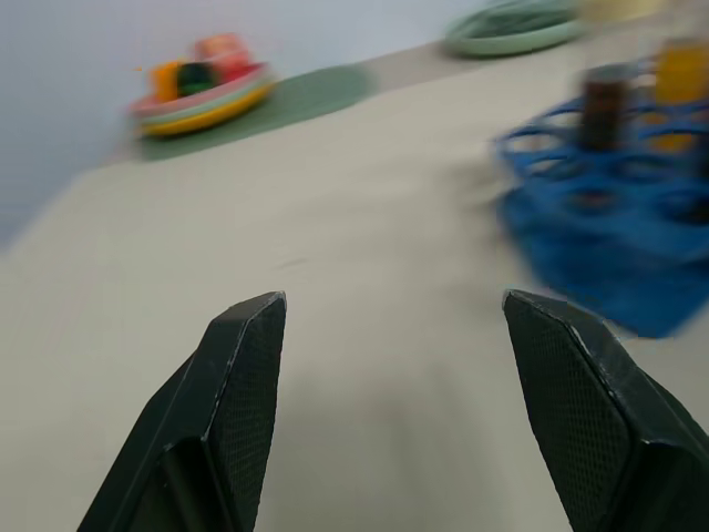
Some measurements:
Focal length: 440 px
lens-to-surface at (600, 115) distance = 20.7 cm
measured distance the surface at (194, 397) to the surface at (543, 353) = 6.3 cm
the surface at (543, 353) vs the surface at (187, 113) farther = The surface at (187, 113)
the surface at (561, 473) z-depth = 7.7 cm
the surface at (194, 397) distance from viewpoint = 6.4 cm
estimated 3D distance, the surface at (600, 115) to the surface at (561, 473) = 18.8 cm
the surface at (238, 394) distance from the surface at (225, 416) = 0.6 cm
